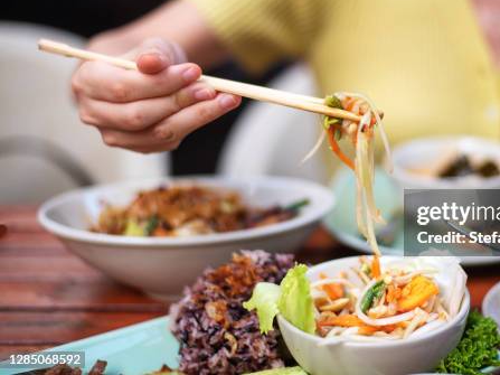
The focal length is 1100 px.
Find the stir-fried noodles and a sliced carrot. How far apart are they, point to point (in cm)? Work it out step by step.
Stir-fried noodles: pixel (360, 156), depth ≈ 69.3 cm
Sliced carrot: pixel (337, 148), depth ≈ 69.1 cm
Difference across the image ≈ 1.6 cm
Depth difference = 69.3 - 69.1 = 0.2 cm
Straight-line distance = √(difference across the image² + depth difference²) = √(1.6² + 0.2²) = 1.6 cm
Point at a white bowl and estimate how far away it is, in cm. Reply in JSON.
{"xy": [179, 252], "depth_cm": 77.4}
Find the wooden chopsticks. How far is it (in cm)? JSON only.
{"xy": [213, 82], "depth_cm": 70.1}
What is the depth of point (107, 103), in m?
0.759
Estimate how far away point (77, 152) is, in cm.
128.4
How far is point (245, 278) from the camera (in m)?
0.715
